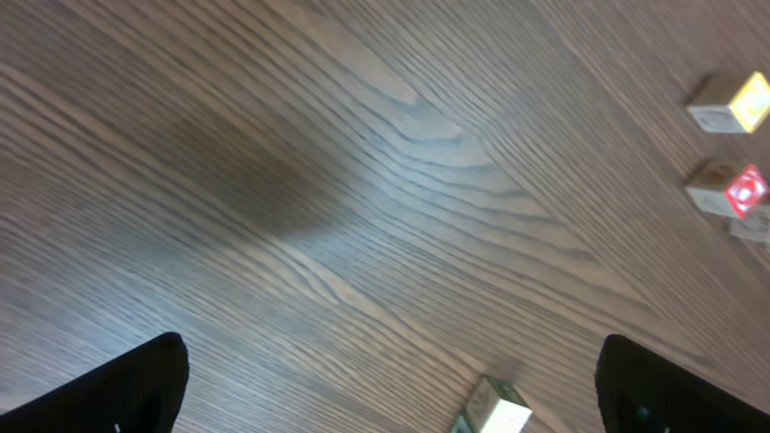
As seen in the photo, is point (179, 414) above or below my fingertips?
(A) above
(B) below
B
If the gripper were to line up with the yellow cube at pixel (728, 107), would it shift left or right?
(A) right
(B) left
A
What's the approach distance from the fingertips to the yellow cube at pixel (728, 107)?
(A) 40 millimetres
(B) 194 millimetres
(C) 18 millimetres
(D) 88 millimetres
B
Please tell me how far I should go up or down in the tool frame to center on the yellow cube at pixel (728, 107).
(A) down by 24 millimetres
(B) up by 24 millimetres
B
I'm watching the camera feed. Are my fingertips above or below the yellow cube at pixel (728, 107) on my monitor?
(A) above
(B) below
B
